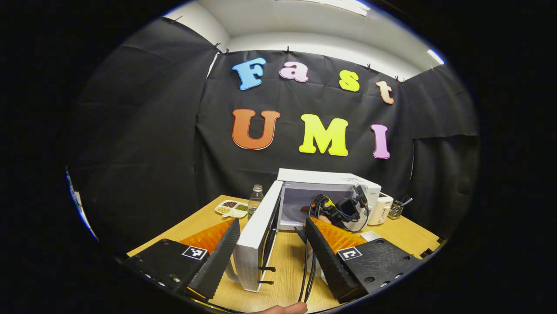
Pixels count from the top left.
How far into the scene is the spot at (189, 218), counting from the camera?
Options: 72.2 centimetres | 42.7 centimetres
42.7 centimetres
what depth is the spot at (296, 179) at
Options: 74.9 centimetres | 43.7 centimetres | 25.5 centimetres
43.7 centimetres
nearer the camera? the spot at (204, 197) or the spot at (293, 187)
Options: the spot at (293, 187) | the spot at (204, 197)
the spot at (293, 187)
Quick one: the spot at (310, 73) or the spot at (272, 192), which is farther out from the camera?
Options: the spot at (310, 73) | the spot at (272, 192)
the spot at (310, 73)
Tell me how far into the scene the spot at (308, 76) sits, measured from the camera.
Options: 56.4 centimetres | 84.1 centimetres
84.1 centimetres
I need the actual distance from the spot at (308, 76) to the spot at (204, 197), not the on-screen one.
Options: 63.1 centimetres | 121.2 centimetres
121.2 centimetres
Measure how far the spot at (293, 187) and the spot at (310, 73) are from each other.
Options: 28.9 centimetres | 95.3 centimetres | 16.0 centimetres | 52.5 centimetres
95.3 centimetres
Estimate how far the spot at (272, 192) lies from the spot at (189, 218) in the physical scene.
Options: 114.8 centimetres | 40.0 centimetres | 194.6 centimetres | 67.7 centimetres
40.0 centimetres
